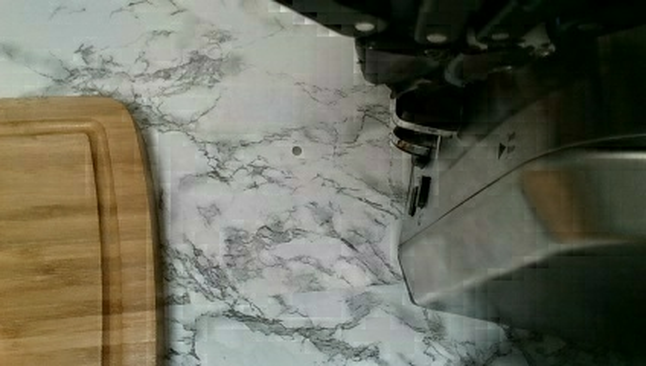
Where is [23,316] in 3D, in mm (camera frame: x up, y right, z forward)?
(-68, -150, 230)

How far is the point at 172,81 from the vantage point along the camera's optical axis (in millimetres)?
300

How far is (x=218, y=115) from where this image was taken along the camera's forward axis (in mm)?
296

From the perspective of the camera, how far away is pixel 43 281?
0.773ft

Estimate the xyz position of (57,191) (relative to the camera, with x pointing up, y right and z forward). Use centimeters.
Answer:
(-0.7, -14.5, 25.1)

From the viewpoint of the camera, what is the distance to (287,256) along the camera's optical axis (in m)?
0.271

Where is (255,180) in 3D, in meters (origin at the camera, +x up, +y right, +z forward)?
(-0.002, -0.046, 0.284)

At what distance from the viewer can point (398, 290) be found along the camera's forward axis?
27.2 centimetres

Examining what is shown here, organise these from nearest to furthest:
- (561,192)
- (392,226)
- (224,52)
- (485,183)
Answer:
(561,192), (485,183), (392,226), (224,52)

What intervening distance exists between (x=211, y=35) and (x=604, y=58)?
25.0 cm

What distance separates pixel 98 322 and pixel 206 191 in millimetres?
88

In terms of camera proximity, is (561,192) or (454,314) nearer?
(561,192)

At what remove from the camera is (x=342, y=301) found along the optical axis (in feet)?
0.875

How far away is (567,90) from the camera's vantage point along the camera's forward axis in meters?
0.129

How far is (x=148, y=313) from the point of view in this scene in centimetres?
23.6

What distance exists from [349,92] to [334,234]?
9.6 centimetres

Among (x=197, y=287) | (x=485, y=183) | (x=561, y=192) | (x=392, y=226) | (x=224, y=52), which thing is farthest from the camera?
(x=224, y=52)

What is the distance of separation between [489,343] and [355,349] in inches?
3.02

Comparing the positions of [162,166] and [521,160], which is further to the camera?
[162,166]

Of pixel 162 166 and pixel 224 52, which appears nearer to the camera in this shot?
pixel 162 166

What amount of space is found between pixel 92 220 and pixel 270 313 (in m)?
0.107

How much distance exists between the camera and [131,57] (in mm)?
303

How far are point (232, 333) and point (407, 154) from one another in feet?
0.490
